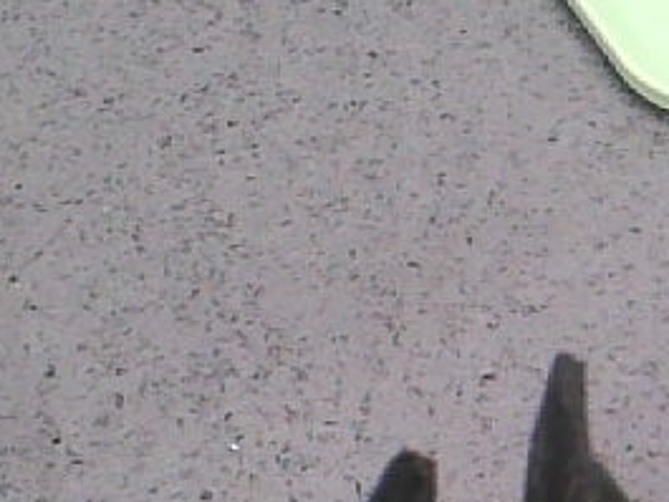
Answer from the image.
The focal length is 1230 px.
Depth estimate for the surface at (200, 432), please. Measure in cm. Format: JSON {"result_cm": 30.4}
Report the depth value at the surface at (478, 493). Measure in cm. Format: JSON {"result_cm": 28.6}
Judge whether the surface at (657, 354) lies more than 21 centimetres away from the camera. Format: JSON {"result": true}
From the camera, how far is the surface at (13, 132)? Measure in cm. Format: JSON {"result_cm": 37.1}
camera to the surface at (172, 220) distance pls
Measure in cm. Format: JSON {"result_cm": 34.6}
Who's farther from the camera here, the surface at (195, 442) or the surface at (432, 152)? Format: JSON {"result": "surface at (432, 152)"}
